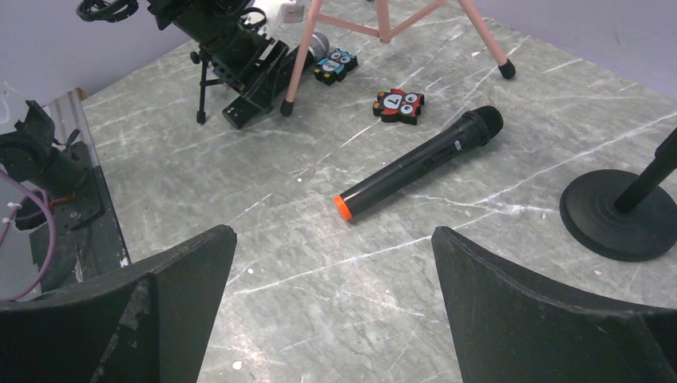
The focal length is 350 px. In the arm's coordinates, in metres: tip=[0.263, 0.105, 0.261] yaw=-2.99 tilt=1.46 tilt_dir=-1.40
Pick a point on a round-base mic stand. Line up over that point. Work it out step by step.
Round-base mic stand: at (616, 207)
Going straight down, the gripper lands at: (387, 343)
Gap right in the picture ≈ 0.259 m
Gap up in the picture ≈ 0.123 m
Picture right, in the arm's axes = (cos(yaw), sin(yaw)) = (cos(-2.99), sin(-2.99)) = (-0.989, -0.151)
Picture up, in the arm's axes = (-sin(yaw), cos(yaw)) = (0.151, -0.989)
Move = gap right × picture right + gap up × picture up = 0.259 × (-0.989, -0.151) + 0.123 × (0.151, -0.989) = (-0.238, -0.161) m
Target = tip + move = (0.263, 0.105) + (-0.238, -0.161) = (0.025, -0.056) m
Distance to move = √((-0.238)² + (-0.161)²) = 0.287 m
Lined up before moving (within 0.02 m)? 0.287 ≥ 0.02, so no
